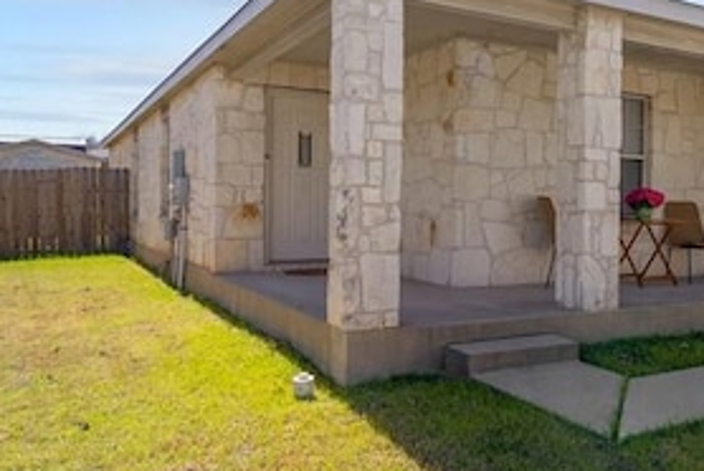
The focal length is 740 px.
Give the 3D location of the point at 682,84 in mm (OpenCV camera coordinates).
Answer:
(3860, -1784, 8087)

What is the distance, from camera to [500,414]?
165 inches

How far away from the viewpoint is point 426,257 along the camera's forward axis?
25.8ft

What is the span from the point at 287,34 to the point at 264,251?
3087mm

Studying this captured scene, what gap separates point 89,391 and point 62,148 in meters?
34.6

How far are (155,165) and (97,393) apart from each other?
775cm

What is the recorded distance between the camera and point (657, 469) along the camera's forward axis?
3229 mm

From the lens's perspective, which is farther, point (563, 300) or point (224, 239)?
point (224, 239)

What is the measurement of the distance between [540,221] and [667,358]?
100.0 inches

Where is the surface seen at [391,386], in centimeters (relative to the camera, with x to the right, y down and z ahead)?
(28, 98, 489)

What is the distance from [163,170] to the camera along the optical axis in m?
11.9

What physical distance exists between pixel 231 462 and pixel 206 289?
17.3ft

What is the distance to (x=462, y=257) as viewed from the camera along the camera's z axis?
7237 millimetres

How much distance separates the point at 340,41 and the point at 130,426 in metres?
2.65

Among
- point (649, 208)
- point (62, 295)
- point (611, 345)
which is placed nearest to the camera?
point (611, 345)

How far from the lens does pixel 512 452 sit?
11.9ft

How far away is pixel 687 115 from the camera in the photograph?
8.15 meters

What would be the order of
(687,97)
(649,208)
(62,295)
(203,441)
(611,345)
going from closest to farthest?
1. (203,441)
2. (611,345)
3. (649,208)
4. (687,97)
5. (62,295)

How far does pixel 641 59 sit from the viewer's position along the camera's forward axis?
749cm

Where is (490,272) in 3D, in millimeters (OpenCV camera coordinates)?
(1403, 367, 7342)

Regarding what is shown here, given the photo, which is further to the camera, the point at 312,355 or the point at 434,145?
the point at 434,145

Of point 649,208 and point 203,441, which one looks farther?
point 649,208

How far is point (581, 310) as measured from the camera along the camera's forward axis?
5.62 m
